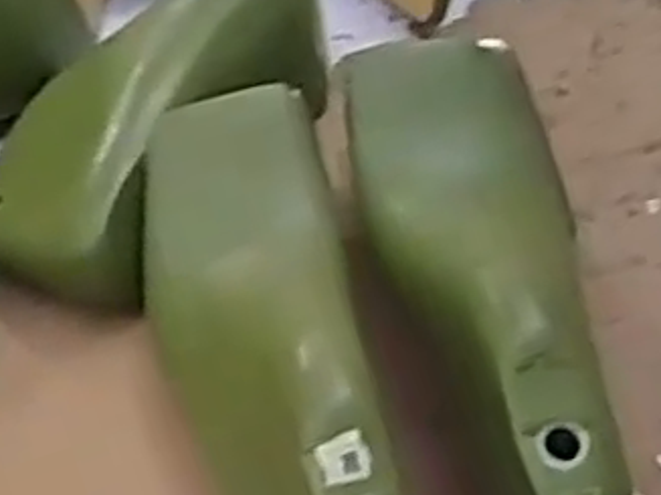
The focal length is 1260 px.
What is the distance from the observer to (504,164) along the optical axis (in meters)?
0.50

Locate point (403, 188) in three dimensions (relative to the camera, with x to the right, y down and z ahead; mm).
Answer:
(29, -23, 507)

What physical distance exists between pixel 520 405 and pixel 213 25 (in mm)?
241

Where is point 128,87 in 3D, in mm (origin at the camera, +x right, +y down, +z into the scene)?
(-84, -66, 535)

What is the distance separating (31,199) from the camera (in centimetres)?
52.1

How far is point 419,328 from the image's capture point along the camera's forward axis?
1.555 ft

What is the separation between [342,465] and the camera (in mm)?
379

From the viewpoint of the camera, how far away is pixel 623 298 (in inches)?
20.52

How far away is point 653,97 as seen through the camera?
0.59 metres

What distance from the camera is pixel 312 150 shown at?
514 millimetres

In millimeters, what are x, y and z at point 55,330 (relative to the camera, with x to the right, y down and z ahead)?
(-113, 34, 521)

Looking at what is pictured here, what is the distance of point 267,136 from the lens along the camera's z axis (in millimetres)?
496

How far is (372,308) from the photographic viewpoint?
0.49 m
